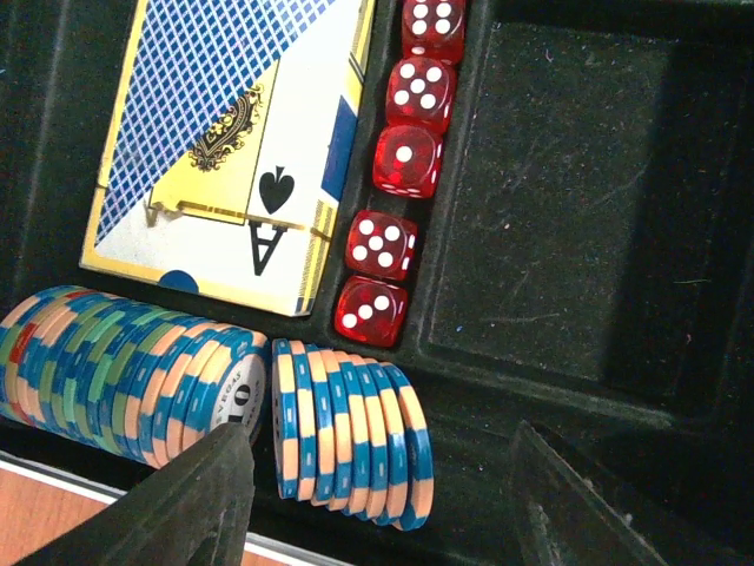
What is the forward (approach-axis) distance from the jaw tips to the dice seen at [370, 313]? ~3 cm
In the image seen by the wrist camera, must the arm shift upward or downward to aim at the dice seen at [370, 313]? up
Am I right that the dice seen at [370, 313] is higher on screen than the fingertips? yes
